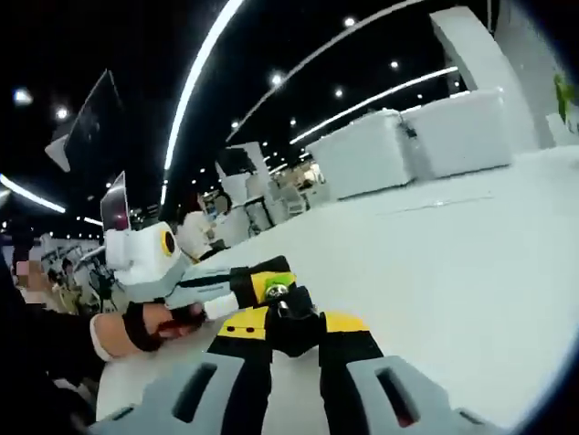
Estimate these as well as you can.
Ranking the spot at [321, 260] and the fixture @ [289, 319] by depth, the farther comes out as the spot at [321, 260].
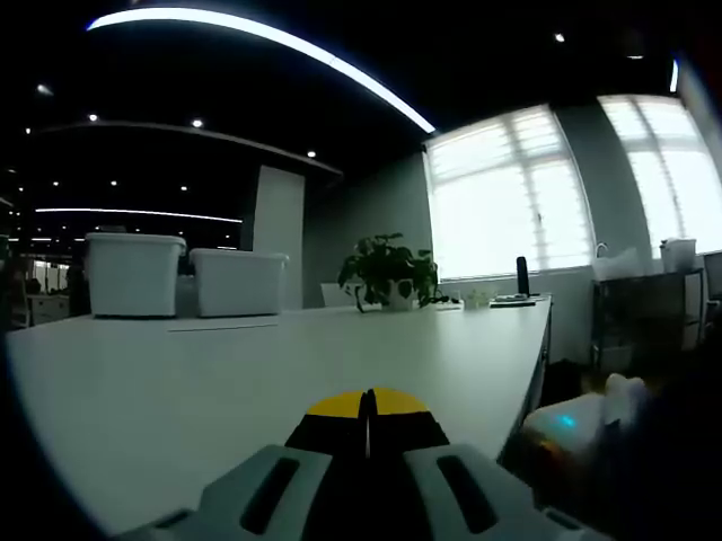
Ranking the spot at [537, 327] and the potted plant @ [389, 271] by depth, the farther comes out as the potted plant @ [389, 271].
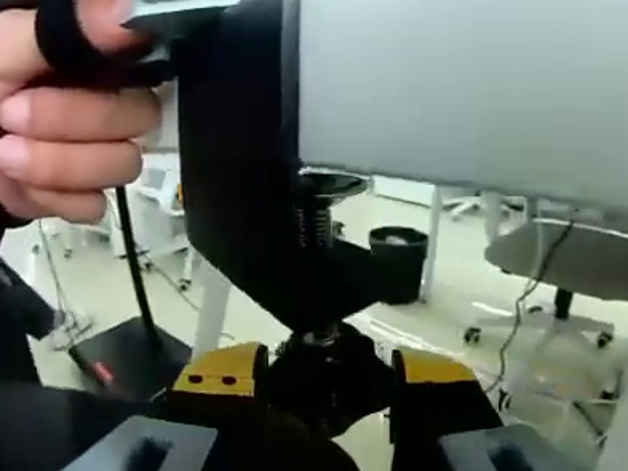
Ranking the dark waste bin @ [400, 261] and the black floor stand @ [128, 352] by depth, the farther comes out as the dark waste bin.
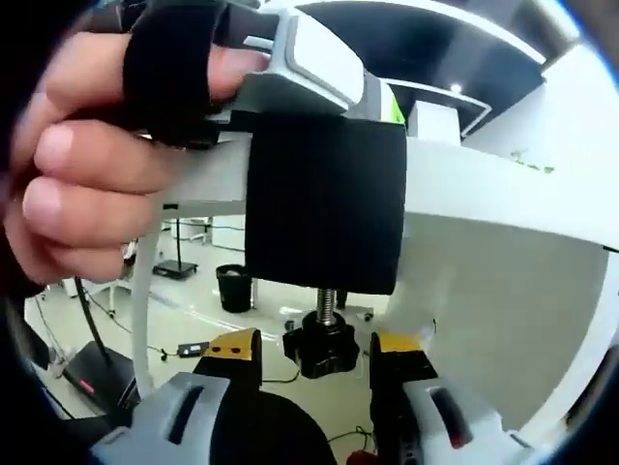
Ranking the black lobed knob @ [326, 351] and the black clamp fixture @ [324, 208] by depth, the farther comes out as the black lobed knob.
